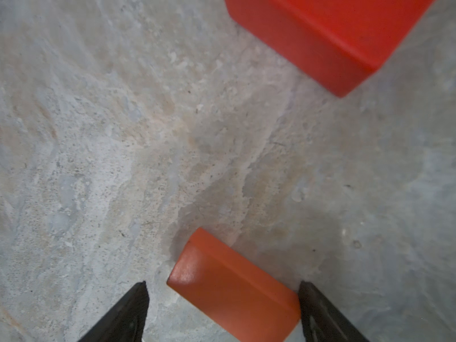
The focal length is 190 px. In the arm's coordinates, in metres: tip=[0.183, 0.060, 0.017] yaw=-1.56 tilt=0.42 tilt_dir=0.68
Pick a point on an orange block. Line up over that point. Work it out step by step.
Orange block: at (236, 293)
Going straight down, the gripper lands at: (219, 294)
Offset right in the image ≈ 0.009 m
Offset up in the image ≈ 0.004 m
Image right, in the arm's axes = (cos(yaw), sin(yaw)) = (cos(-1.56), sin(-1.56)) = (0.011, -1.000)
Image up, in the arm's axes = (-sin(yaw), cos(yaw)) = (1.000, 0.011)
Move = offset right × image right + offset up × image up = 0.009 × (0.011, -1.000) + 0.004 × (1.000, 0.011) = (0.004, -0.009) m
Goal = tip + move = (0.183, 0.060) + (0.004, -0.009) = (0.187, 0.051) m
Length of the move = √(0.004² + (-0.009)²) = 0.010 m
Already lined up (within 0.02 m)? 0.010 < 0.02, so yes
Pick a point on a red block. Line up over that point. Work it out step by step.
Red block: at (337, 38)
Going straight down, the gripper lands at: (219, 294)
Offset right in the image ≈ 0.040 m
Offset up in the image ≈ 0.094 m
Image right, in the arm's axes = (cos(yaw), sin(yaw)) = (cos(-1.56), sin(-1.56)) = (0.011, -1.000)
Image up, in the arm's axes = (-sin(yaw), cos(yaw)) = (1.000, 0.011)
Move = offset right × image right + offset up × image up = 0.040 × (0.011, -1.000) + 0.094 × (1.000, 0.011) = (0.094, -0.039) m
Goal = tip + move = (0.183, 0.060) + (0.094, -0.039) = (0.277, 0.021) m
Length of the move = √(0.094² + (-0.039)²) = 0.102 m
Already lined up (within 0.02 m)? 0.102 ≥ 0.02, so no
